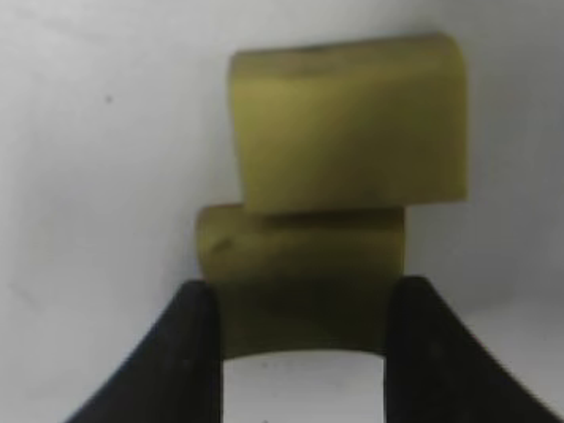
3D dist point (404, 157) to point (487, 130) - 1.8 cm
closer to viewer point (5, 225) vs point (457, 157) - point (457, 157)
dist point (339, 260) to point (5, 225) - 5.2 cm
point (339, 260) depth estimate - 11.1 cm
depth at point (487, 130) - 11.2 cm
